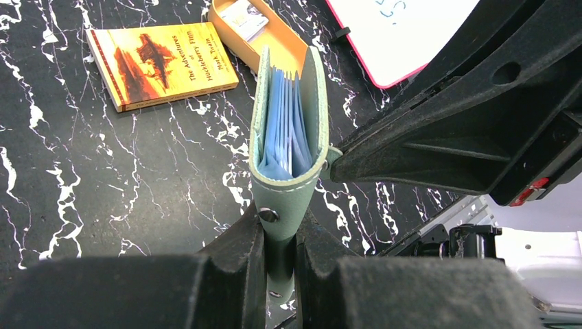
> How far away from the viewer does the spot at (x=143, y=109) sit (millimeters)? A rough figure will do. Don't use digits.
Three hundred ninety-two millimetres
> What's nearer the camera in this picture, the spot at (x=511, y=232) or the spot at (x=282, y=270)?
The spot at (x=282, y=270)
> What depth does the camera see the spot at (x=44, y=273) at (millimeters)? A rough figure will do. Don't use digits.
Thirty-two millimetres
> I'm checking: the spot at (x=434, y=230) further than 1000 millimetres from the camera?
No
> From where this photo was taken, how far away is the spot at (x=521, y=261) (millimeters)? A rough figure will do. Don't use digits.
Three hundred eighty-six millimetres
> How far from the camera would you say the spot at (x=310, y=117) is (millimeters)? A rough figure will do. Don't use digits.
One hundred millimetres
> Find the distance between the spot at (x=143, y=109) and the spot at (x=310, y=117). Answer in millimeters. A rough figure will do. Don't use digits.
Three hundred fifty-eight millimetres
